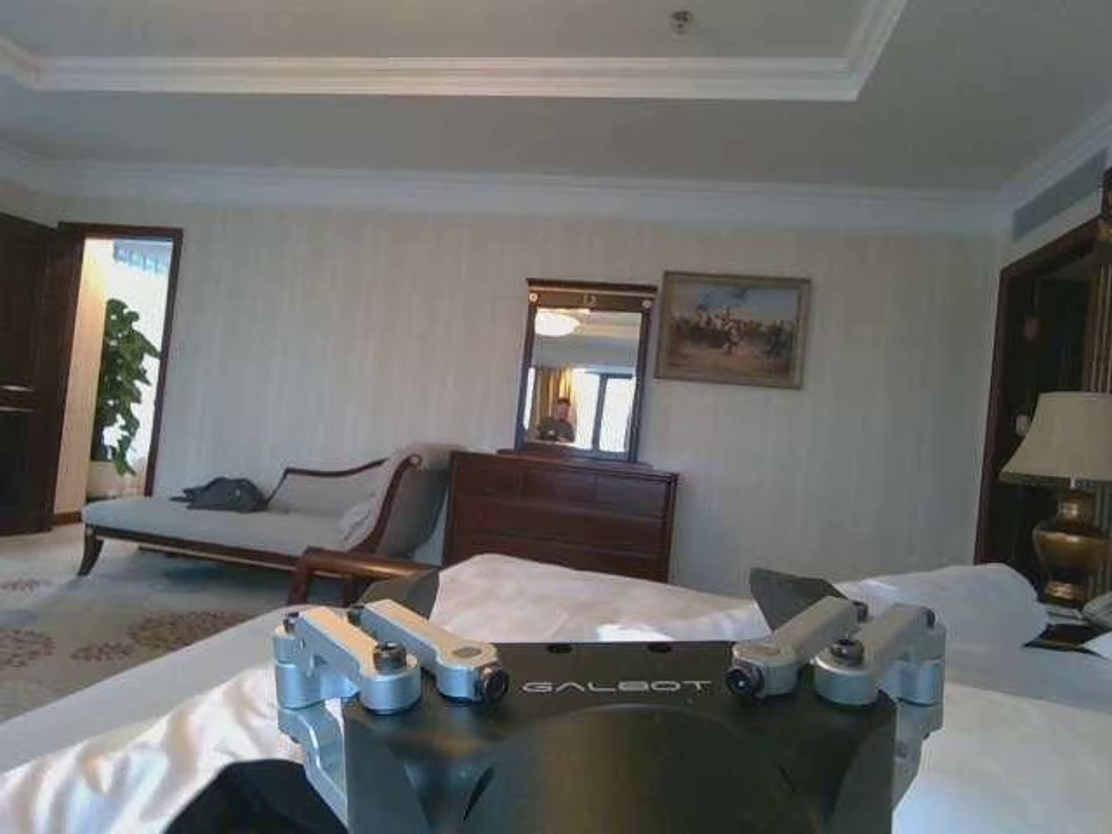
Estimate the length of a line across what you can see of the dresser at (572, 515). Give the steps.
True span ≈ 109.4 cm
Opposite edges: (449, 506), (671, 524)
Span in the image = sqrt((671 - 449)^2 + (524 - 506)^2) = 223 px
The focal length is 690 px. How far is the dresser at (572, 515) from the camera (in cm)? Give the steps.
Distance from the camera = focal length * true span / span in the image = 690 * 109.4 / 223 = 338.5 cm
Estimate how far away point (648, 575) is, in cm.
323.9
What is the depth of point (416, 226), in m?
3.961
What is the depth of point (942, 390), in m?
3.458
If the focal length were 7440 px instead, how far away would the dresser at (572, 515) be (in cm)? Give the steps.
Distance from the camera = focal length * true span / span in the image = 7440 * 109.4 / 223 = 3649.9 cm
